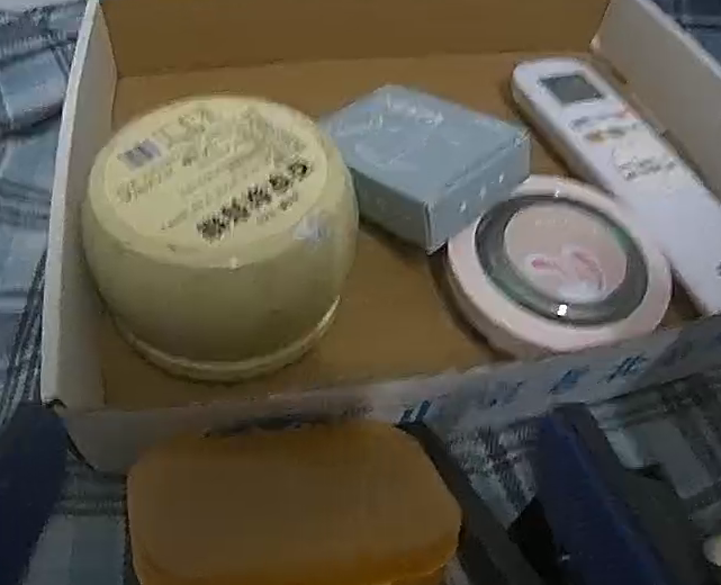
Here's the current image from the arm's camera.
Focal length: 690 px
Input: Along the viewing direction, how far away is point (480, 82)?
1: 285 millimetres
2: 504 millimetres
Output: 1
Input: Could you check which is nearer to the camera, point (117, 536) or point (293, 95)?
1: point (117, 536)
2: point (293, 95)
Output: 1
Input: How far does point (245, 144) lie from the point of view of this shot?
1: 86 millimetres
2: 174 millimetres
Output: 2
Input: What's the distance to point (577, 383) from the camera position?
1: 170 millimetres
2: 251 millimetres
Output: 1
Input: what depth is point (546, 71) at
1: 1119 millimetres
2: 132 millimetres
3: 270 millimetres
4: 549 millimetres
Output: 3
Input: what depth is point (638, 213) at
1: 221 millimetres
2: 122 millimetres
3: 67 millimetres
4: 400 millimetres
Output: 1
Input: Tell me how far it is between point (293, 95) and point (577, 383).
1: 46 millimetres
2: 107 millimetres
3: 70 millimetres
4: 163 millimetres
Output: 4
